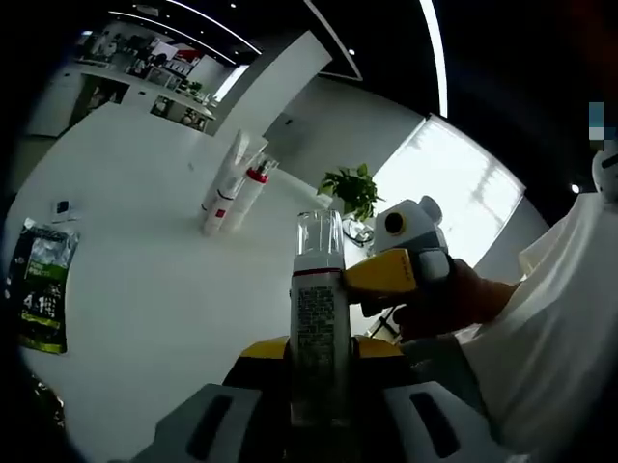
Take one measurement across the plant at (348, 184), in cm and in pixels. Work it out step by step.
Actual span ≈ 31.9 cm
Edges: (332, 172), (374, 203)
Span in the image = sqrt((374 - 332)^2 + (203 - 172)^2) = 52 px
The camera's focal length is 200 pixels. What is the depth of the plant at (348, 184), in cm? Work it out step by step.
Depth = focal length * actual span / span in the image = 200 * 31.9 / 52 = 122.7 cm
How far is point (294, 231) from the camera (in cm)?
61.4
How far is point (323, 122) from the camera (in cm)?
295.4
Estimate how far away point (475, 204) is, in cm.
208.8
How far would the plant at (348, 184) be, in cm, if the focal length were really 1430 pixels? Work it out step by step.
Depth = focal length * actual span / span in the image = 1430 * 31.9 / 52 = 877.2 cm
